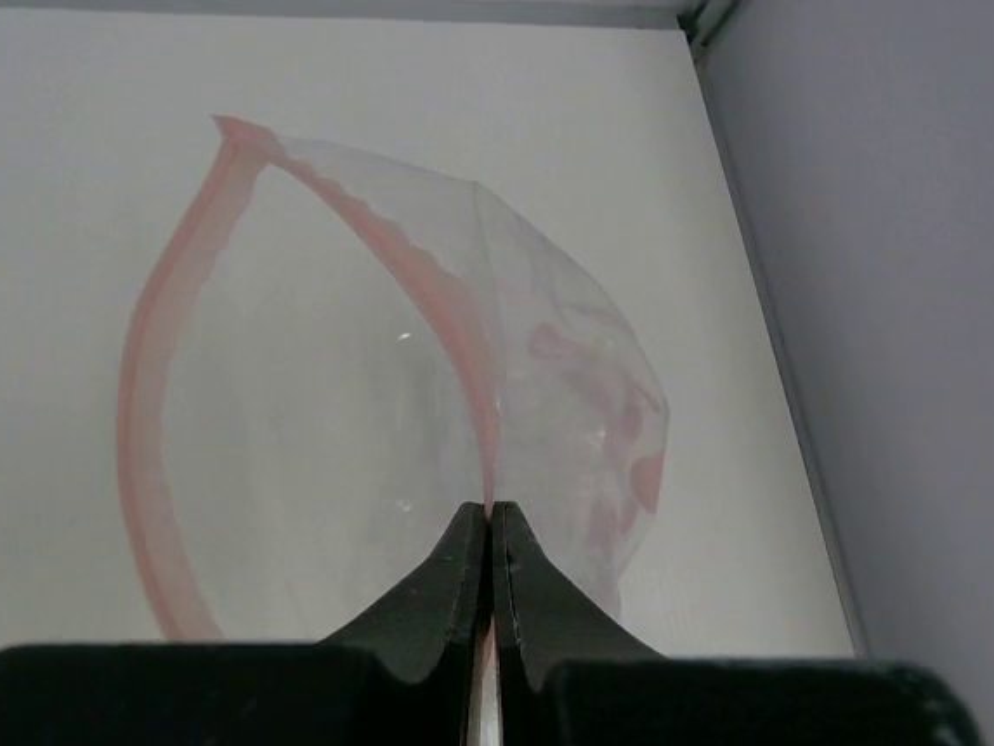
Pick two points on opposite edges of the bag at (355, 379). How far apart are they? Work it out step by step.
True span ≈ 31.6 cm
Edges: (120, 379), (654, 379)
Apparent span = 654 - 120 = 534 px
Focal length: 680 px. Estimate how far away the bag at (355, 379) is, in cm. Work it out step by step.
Distance = focal length * true span / apparent span = 680 * 31.6 / 534 = 40.2 cm
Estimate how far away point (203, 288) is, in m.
0.385
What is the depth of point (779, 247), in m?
0.504
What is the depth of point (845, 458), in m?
0.476
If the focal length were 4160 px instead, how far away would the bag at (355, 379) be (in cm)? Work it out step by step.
Distance = focal length * true span / apparent span = 4160 * 31.6 / 534 = 246.2 cm
